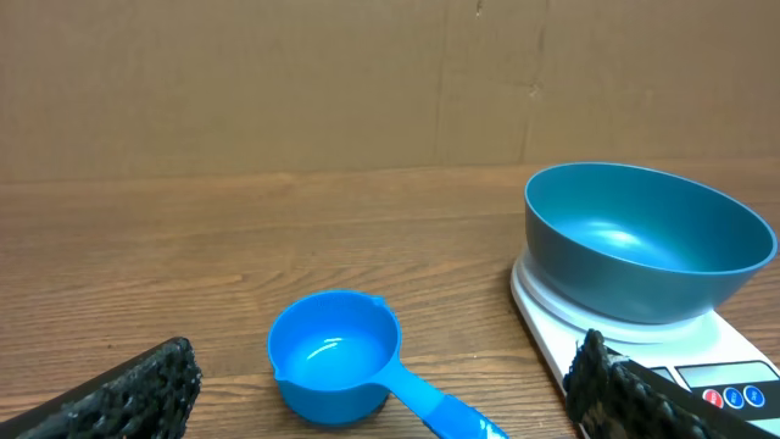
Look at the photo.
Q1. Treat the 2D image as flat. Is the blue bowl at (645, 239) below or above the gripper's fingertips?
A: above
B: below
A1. A

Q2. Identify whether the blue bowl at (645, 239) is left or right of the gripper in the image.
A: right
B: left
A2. A

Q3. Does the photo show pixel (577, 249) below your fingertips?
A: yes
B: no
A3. B

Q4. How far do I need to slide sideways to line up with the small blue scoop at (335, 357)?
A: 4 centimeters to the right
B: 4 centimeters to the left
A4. B

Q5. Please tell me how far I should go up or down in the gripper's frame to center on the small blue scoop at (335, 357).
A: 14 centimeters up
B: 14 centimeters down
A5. B

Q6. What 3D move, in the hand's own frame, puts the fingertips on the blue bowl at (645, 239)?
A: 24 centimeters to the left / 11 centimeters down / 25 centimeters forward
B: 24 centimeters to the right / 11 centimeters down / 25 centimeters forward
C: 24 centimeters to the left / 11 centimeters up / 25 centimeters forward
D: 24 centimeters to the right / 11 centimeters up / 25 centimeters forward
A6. B

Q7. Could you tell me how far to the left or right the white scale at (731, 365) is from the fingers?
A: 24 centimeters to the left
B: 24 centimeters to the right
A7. B

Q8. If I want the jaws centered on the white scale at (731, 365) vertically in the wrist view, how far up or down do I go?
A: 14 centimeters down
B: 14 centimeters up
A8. A

